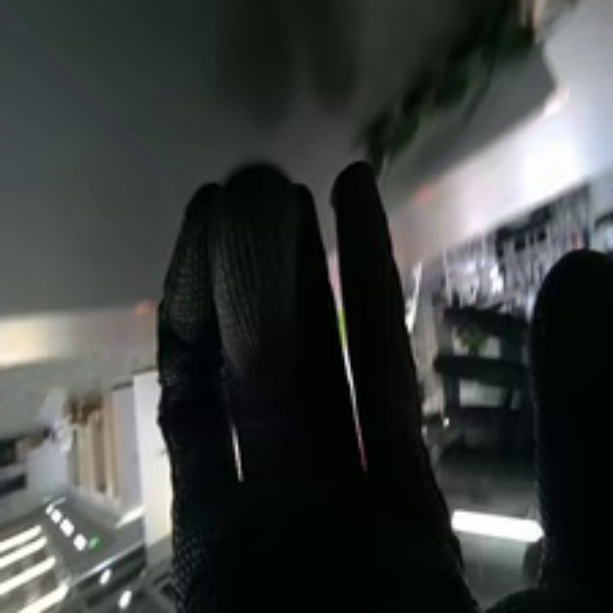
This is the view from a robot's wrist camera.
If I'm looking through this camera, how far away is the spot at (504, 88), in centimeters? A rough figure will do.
Depth: 17 centimeters.
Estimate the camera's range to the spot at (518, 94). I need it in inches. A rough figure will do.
I'd estimate 7 inches.
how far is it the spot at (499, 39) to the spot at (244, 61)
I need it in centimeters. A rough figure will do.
Estimated: 11 centimeters.
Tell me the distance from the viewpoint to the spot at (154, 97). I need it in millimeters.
The spot at (154, 97) sits about 113 millimeters away.
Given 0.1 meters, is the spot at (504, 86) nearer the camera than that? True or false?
false
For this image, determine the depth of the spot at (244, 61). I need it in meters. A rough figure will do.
Roughly 0.11 meters.
